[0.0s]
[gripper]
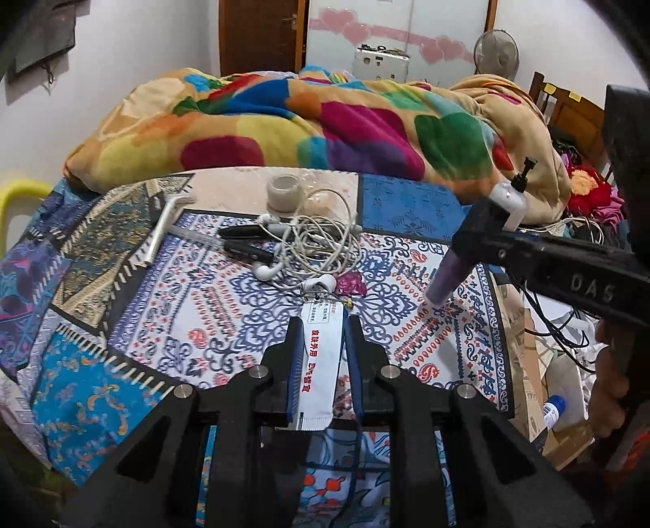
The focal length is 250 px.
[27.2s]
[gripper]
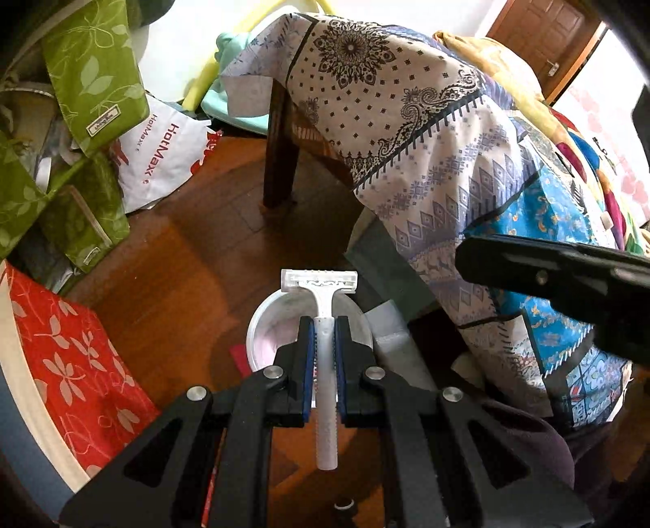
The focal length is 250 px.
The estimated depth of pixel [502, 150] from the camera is 7.2 inches.
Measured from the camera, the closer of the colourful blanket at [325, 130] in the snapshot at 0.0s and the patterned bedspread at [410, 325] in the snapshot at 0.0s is the patterned bedspread.
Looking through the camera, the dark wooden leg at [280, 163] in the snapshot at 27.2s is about 18.6 inches away.
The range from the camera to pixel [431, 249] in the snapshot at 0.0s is 8.8 inches.
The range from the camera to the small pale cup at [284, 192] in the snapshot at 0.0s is 8.9 inches.
